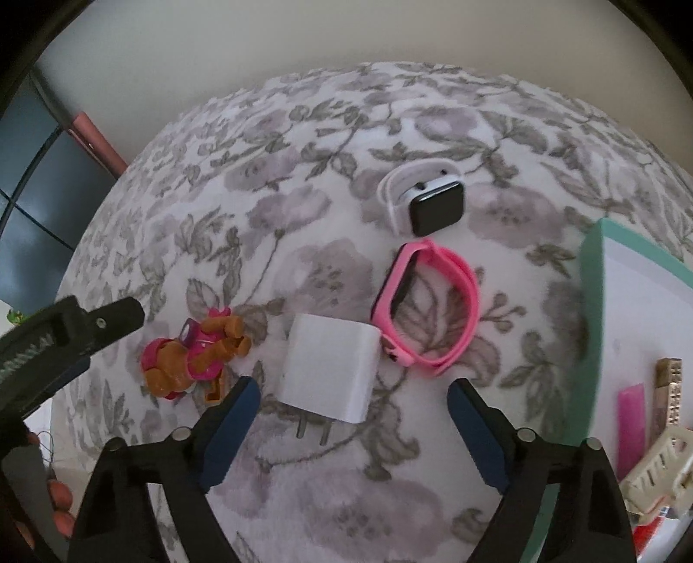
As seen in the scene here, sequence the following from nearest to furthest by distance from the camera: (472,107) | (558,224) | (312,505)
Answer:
(312,505) → (558,224) → (472,107)

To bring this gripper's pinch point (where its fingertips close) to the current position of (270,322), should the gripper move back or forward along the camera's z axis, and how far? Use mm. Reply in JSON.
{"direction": "forward", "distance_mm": 21}

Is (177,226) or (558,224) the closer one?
(558,224)

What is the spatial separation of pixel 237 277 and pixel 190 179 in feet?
0.64

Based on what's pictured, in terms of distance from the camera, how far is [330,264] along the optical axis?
0.507 ft

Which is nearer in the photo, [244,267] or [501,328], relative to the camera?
[501,328]

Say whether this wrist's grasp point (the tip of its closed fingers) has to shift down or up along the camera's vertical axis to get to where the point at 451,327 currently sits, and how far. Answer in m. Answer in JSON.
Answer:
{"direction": "up", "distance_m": 0.026}

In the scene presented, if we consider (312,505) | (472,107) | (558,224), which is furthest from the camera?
(472,107)

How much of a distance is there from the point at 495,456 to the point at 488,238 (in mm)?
118

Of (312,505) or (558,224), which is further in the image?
(558,224)

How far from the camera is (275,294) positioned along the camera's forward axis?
15.6cm

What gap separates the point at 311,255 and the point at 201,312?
0.289ft

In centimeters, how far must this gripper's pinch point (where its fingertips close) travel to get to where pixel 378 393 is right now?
1.5

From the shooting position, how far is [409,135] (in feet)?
0.59

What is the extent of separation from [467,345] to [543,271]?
0.07 meters

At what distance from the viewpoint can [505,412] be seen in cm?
10.3

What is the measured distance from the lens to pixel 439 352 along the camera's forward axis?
0.400 ft

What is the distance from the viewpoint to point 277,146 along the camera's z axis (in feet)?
0.73

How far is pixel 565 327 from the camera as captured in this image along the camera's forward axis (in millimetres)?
108

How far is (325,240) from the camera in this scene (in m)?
0.16

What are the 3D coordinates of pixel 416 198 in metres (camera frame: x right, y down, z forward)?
(0.032, -0.053, 0.122)

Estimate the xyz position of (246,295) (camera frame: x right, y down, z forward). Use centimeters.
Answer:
(-6.7, -0.6, 16.1)

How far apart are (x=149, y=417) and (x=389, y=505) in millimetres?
179

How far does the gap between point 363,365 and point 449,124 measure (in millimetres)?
198

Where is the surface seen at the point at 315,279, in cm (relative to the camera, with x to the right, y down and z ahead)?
(-2.1, -1.5, 15.3)

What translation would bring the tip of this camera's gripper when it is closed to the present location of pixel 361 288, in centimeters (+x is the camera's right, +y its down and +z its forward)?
(0.5, -4.6, 1.5)

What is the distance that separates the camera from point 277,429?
0.412ft
